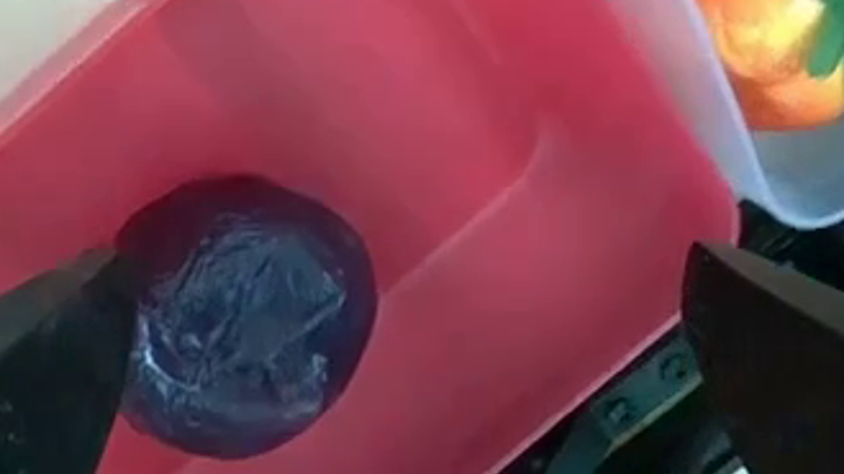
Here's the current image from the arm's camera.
[request] how far forward must the claw go to be level with the dark purple round at pixel column 250, row 318
Options: 2.7 cm | 4.8 cm | 1.5 cm
[reply] 4.8 cm
[request] How far does the red bin at pixel column 350, row 11 sit from the gripper fingertips?
Options: 22.8 cm | 11.0 cm
[reply] 11.0 cm
[request] In this wrist-cam shot, is the dark purple round at pixel column 250, row 318 on the left or the right side of the fingers?
Options: right | left
[reply] left
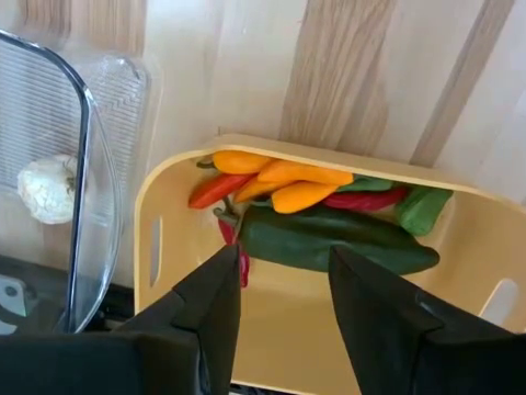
[request] how far forward must the claw go to be level with the yellow basket at pixel column 512, row 237
Options: 3.7 cm | 7.0 cm | 13.3 cm | 2.0 cm
[reply] 7.0 cm
[request] In this wrist-cam shot, is the yellow basket at pixel column 512, row 237 on the left or the right side of the fingers?
Options: left | right
[reply] right
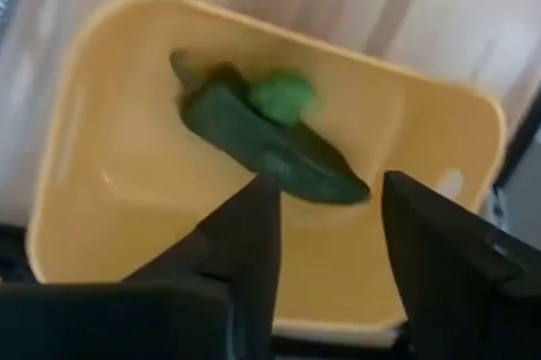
[request] how far forward must the claw go to be level with the yellow basket at pixel column 120, row 167
Options: 13.3 cm | 6.2 cm
[reply] 13.3 cm
[request] In this wrist-cam shot, is the dark green pepper at pixel column 274, row 145 on the left or the right side of the fingers?
Options: right | left
[reply] left
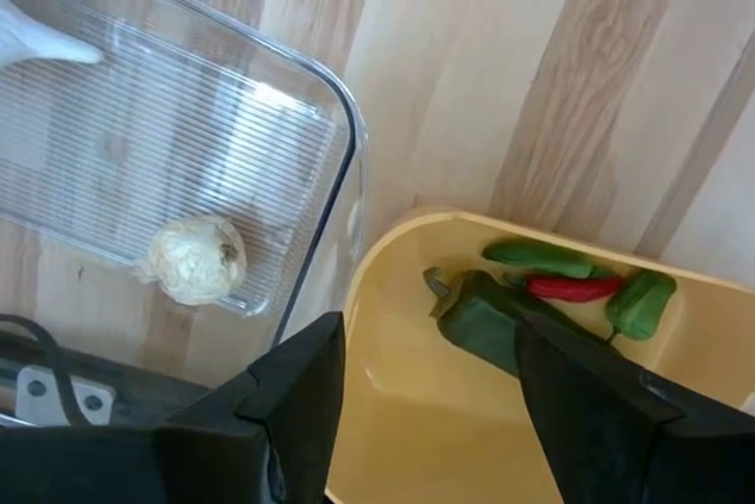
[request] how far forward must the claw go to be level with the yellow basket at pixel column 720, row 342
Options: 6.9 cm | 2.8 cm | 4.4 cm | 10.6 cm
[reply] 10.6 cm
[request] In this wrist-cam shot, is the white garlic at pixel column 196, row 258 on the left or the right side of the fingers?
Options: right | left
[reply] left
